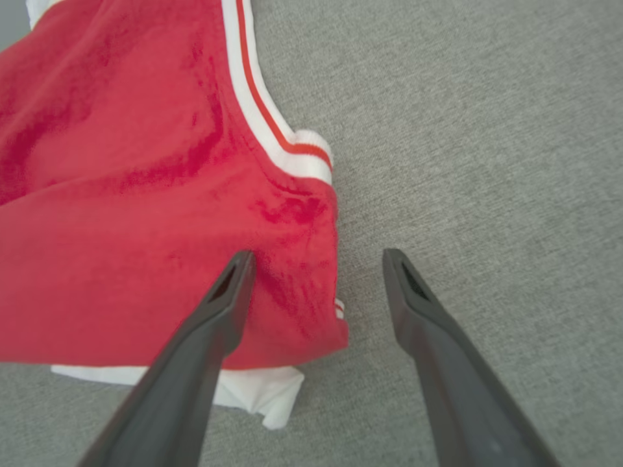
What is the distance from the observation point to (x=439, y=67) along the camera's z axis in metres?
0.14

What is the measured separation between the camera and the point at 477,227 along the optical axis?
0.12m

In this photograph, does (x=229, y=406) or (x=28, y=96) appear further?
(x=28, y=96)

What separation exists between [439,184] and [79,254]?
0.487 feet

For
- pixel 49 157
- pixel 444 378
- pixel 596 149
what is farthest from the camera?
pixel 49 157

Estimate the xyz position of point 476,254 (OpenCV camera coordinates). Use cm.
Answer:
(6.1, 0.8, 11.9)

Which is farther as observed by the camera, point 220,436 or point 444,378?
point 220,436

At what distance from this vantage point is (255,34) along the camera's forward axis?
6.78 inches

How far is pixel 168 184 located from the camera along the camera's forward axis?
0.14 metres

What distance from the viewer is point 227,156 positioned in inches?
5.74

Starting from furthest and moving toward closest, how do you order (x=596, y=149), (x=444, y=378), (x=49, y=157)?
(x=49, y=157) > (x=596, y=149) > (x=444, y=378)

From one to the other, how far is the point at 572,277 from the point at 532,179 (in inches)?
1.47

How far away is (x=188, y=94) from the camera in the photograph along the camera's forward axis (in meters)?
0.16

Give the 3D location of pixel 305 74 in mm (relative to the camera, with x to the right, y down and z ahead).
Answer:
(-3, -78, 156)

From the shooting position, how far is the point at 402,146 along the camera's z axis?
0.13m

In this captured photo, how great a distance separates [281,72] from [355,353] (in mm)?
135

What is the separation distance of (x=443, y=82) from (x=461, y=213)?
6.0 centimetres

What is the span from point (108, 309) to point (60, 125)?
111 mm

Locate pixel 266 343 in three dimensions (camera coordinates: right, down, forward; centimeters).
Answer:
(-1.6, 3.9, 11.5)

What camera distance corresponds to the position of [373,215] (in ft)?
0.43

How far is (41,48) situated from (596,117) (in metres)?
0.28

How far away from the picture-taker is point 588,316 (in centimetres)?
10.8

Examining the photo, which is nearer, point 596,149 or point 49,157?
point 596,149
